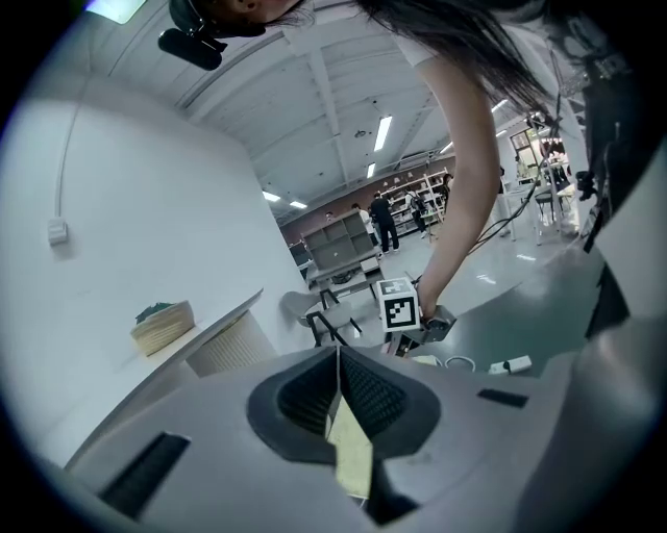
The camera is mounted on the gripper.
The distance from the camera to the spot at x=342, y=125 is 221 centimetres.
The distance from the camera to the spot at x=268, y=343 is 54 centimetres.
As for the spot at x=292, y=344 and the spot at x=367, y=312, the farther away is the spot at x=367, y=312.
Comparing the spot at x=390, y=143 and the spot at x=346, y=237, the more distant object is the spot at x=390, y=143.
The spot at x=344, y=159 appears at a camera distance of 336 centimetres.
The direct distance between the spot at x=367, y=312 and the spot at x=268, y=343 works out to 170 centimetres.
